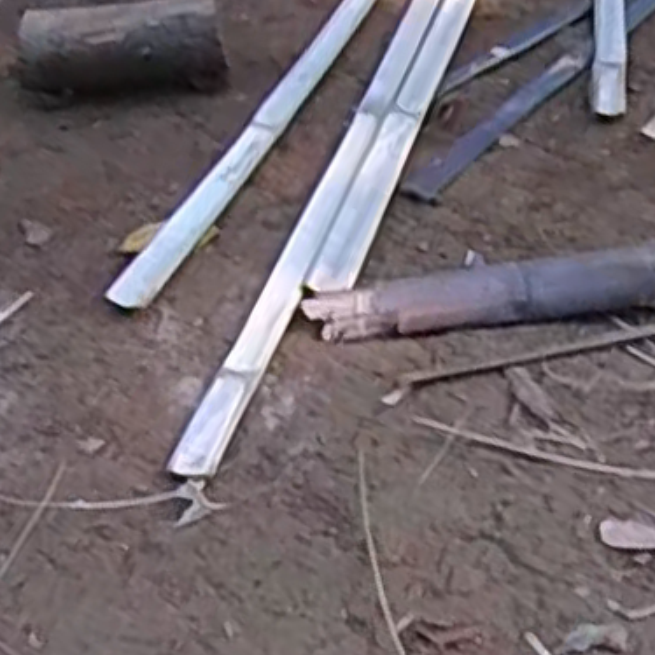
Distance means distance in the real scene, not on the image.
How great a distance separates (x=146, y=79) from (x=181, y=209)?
0.322 m

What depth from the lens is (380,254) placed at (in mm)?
1293

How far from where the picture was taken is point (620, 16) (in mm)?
1677

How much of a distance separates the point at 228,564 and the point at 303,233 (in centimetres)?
47.8

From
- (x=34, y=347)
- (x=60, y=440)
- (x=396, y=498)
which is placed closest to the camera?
(x=396, y=498)

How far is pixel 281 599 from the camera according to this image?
936mm

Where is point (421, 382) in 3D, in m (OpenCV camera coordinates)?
(0.095, 0.056, 1.131)

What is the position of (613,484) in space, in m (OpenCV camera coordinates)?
(0.257, 0.141, 0.996)

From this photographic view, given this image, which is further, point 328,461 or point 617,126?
point 617,126

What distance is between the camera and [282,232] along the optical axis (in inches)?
52.75

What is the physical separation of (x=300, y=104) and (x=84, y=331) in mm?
522

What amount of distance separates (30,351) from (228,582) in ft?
1.320

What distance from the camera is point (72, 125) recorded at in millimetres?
1578

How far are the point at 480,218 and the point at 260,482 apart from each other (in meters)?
0.476

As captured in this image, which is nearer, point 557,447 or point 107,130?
point 557,447

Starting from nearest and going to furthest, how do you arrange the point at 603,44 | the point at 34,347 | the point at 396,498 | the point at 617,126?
the point at 396,498 < the point at 34,347 < the point at 617,126 < the point at 603,44

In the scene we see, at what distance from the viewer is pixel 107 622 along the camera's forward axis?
3.083 feet

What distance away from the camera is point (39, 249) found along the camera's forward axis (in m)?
1.376

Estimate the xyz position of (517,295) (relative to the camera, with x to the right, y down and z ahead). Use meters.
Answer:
(0.204, -0.035, 1.182)

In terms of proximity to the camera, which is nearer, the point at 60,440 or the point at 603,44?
the point at 60,440

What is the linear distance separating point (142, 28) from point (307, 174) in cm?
37.3

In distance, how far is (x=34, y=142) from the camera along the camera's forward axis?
61.22 inches

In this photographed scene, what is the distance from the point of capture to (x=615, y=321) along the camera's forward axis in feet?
3.843
